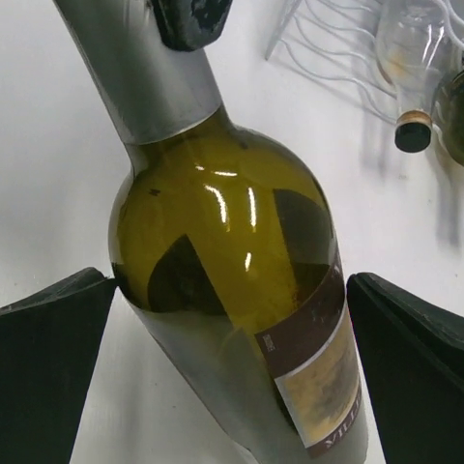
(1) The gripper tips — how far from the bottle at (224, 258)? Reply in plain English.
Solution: The distance separating the bottle at (224, 258) from the fingertips is 0.043 meters.
